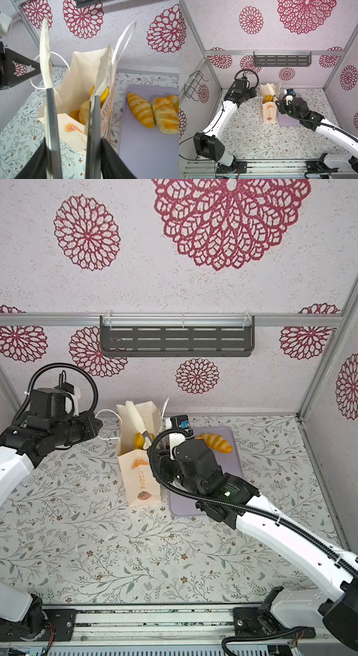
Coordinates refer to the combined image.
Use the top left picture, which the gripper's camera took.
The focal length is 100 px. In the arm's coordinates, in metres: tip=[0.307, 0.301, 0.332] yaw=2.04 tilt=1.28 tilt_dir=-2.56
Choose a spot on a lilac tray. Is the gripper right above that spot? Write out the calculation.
Lilac tray: at (166, 154)
Going straight down, the gripper lands at: (74, 144)
Error right in the picture: about 0.169 m
Error up in the picture: about 0.046 m (measured in the arm's xy plane; from this camera angle, the point appears below the landing spot)
Picture right, in the arm's axes = (cos(yaw), sin(yaw)) = (cos(2.04), sin(2.04)) = (-0.452, 0.892)
Picture up, in the arm's axes = (-sin(yaw), cos(yaw)) = (-0.892, -0.452)
Move = error right * picture right + error up * picture up = 0.169 * (-0.452, 0.892) + 0.046 * (-0.892, -0.452) = (-0.117, 0.130) m
New position = tip + move = (0.307, 0.301) + (-0.117, 0.130) = (0.190, 0.431) m
Length of the move = sqrt((-0.117)^2 + 0.130^2) = 0.175 m
Lined up (within 0.02 m)? 0.175 >= 0.02, so no
